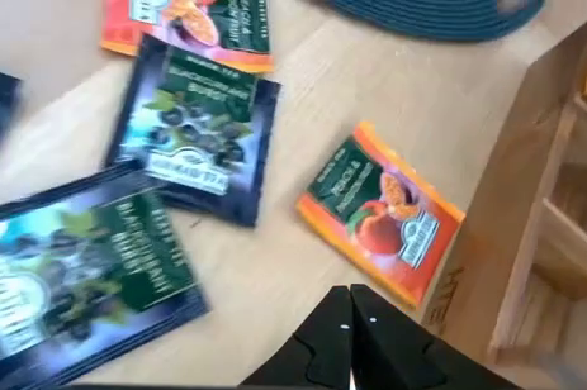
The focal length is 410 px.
Input: Range to the orange-red packet near (379, 214)?
Output: 20.1 centimeters.
Input: will need to grip the orange-red packet near (379, 214), how wide is it
Output: 7.5 centimeters.
